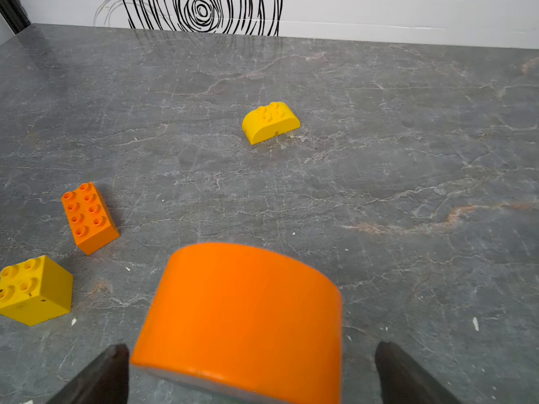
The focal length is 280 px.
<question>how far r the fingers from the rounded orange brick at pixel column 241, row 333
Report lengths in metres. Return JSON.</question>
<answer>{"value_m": 0.035}</answer>
